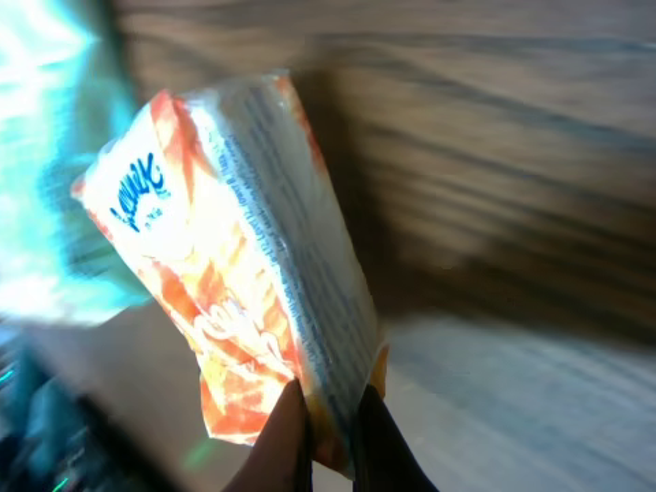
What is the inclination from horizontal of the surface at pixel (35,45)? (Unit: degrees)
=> 10°
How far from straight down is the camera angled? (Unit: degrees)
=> 50°
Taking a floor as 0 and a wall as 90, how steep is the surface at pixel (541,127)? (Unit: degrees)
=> 0°
